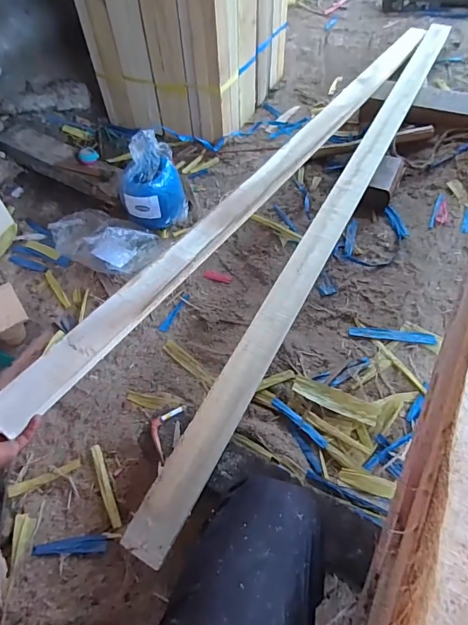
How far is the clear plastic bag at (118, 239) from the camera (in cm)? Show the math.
Edge pixels: (49, 224), (146, 266)
Real span ≈ 30.0 cm
Span in the image = √((146 − 49)² + (266 − 224)²) = 106 px
Focal length ≈ 400 px
Depth = focal length × real span ÷ span in the image = 400 × 30.0 ÷ 106 = 113.2 cm
